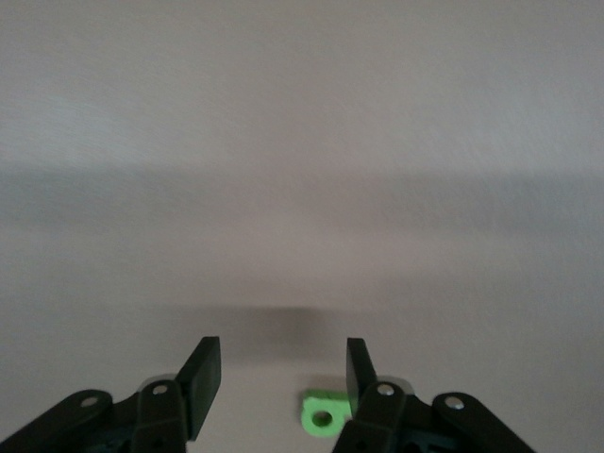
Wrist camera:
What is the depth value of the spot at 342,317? Looks like 20.1 centimeters.
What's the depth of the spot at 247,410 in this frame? The camera is 21.0 centimeters from the spot at 247,410.
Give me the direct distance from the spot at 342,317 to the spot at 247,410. Close to 7.8 centimeters.
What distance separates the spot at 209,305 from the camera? Close to 20.0 centimeters.
